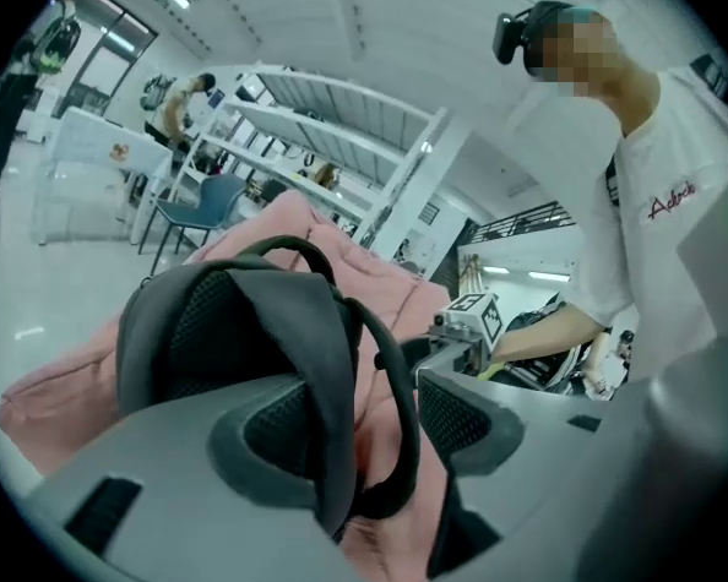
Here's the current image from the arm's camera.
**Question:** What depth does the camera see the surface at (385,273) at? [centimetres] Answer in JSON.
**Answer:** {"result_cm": 56.6}

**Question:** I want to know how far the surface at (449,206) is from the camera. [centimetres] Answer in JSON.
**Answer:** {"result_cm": 705.6}

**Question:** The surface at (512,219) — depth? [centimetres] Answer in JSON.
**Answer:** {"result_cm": 434.1}

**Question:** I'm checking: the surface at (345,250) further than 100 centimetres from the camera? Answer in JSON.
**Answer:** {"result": false}

